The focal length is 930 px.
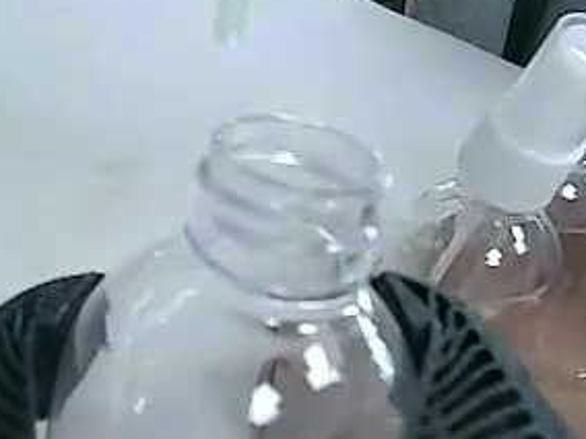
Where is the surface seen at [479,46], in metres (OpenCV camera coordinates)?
(0.111, -0.103, 0.556)

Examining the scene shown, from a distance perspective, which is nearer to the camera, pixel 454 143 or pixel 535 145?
pixel 535 145

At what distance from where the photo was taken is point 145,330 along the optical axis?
0.123 meters

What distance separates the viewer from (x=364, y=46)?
508mm

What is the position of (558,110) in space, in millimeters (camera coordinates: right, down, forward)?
(58, -24, 206)

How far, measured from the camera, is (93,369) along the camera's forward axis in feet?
0.397

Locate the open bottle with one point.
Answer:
(250,392)

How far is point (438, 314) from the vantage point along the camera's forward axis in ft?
0.395

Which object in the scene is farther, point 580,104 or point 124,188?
point 124,188

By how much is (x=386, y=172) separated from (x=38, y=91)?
16.0 centimetres

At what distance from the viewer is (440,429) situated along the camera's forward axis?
0.334 feet

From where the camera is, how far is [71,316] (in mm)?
121

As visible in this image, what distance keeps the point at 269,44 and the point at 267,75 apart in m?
0.036

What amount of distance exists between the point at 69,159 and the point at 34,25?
12.3cm

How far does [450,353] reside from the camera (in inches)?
4.41

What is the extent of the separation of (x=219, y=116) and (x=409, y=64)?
129mm

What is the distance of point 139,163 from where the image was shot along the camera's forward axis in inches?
14.97
